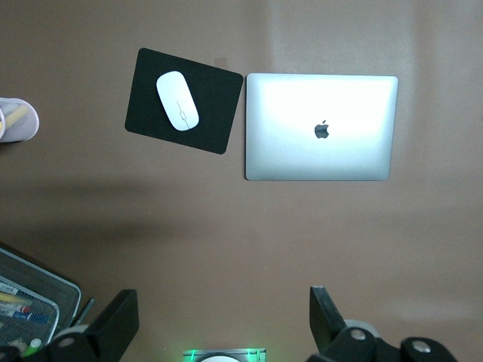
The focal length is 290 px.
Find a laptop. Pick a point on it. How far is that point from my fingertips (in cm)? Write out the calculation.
Where the fingertips would meet: at (225, 294), depth ≈ 16.4 cm
Laptop: at (318, 127), depth ≈ 59.0 cm
Forward = object depth − fingertip depth = 59.0 − 16.4 = 42.6 cm
Right of the fingertips ≈ 16.0 cm
Down from the fingertips ≈ -17.6 cm
Total distance = √(forward² + right² + down²) = √(42.6² + 16.0² + (-17.6)²) = 48.8 cm
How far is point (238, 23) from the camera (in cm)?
55.2
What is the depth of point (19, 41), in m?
0.54
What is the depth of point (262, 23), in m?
0.55
